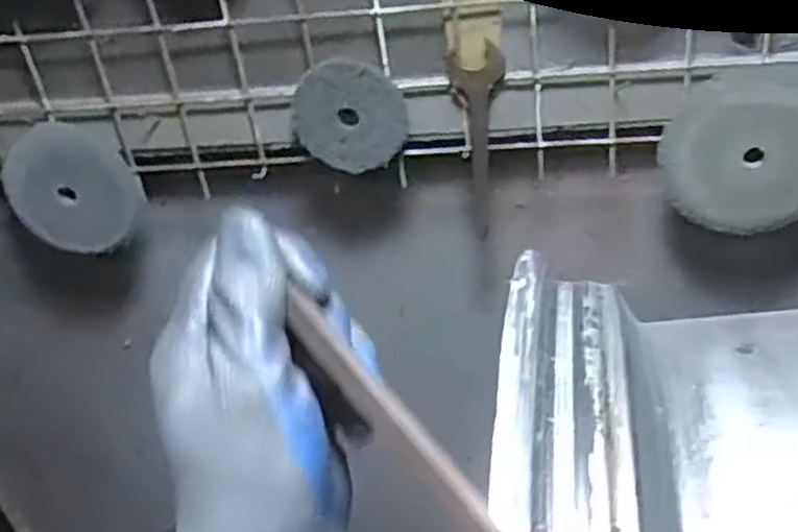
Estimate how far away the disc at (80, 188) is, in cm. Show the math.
Endpoints: (3, 189), (142, 189)
Real size ≈ 11.1 cm
Size in pixels = 142 - 3 = 139 px
Focal length ≈ 810 px
Depth = focal length * real size / size in pixels = 810 * 11.1 / 139 = 64.7 cm
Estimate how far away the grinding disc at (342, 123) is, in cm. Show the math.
Endpoints: (291, 115), (408, 115)
Real size ≈ 8.6 cm
Size in pixels = 408 - 291 = 117 px
Depth = focal length * real size / size in pixels = 810 * 8.6 / 117 = 59.5 cm
